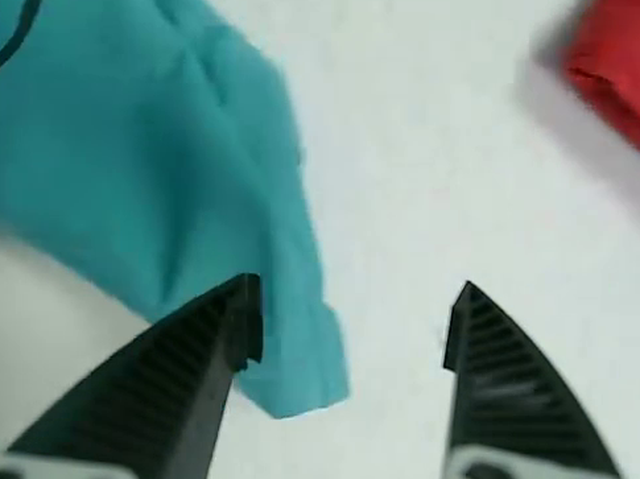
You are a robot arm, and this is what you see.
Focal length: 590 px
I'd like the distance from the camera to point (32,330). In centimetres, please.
Roughly 19.5 centimetres
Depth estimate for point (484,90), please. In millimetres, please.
Roughly 235 millimetres
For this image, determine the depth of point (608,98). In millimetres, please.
Roughly 239 millimetres
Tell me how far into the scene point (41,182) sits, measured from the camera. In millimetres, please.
Roughly 194 millimetres
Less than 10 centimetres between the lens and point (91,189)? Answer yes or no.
No
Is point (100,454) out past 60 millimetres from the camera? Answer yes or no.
Yes
